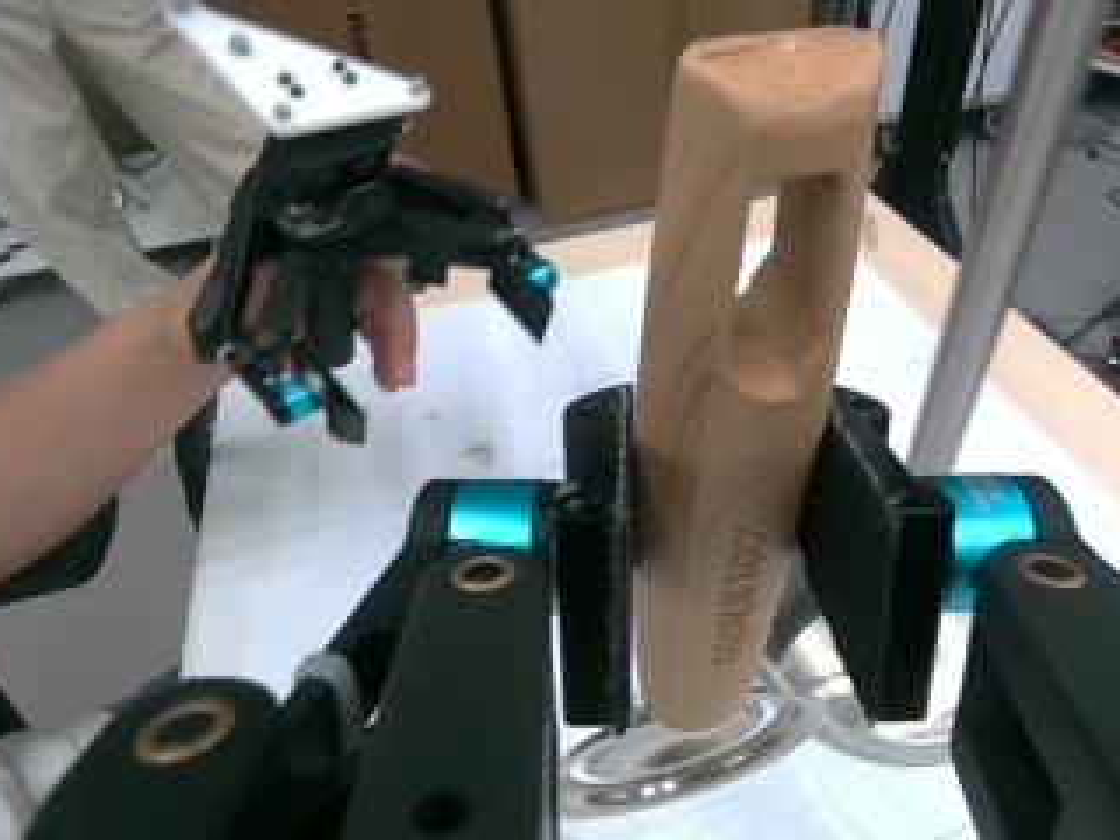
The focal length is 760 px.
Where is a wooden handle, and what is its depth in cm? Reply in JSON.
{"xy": [771, 124], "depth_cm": 6.6}
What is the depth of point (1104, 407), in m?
0.494
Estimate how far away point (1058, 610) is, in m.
0.062
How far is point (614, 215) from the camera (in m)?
2.004
